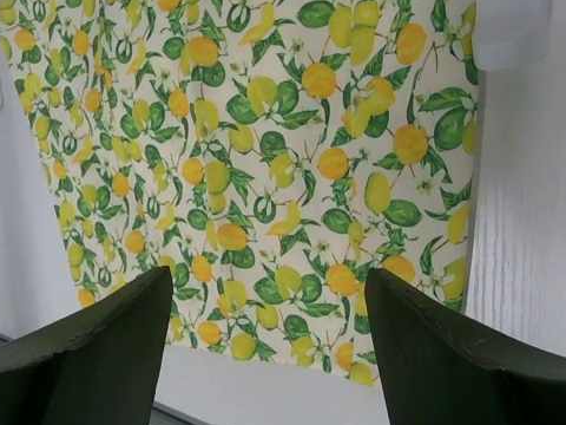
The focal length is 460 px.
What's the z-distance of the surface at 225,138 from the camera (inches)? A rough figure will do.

13 inches.

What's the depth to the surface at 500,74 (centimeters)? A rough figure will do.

26 centimeters.

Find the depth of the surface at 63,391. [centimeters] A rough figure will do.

7 centimeters.

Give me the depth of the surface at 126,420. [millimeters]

104 millimeters.

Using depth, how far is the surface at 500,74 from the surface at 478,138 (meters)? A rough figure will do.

0.04 meters.

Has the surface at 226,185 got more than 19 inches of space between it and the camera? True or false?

False.

